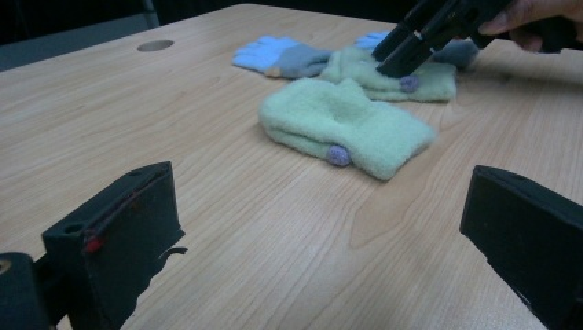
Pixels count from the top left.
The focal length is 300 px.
Starting at the camera, which would the arm touch after the longer straight move, the pale green mitten located at [321, 116] or the blue mitten located at [278, 57]? the blue mitten
Sweeping your gaze down the frame from its upper edge, which would you notice first, the pale green mitten located at [321, 116] or the blue mitten located at [278, 57]? the blue mitten
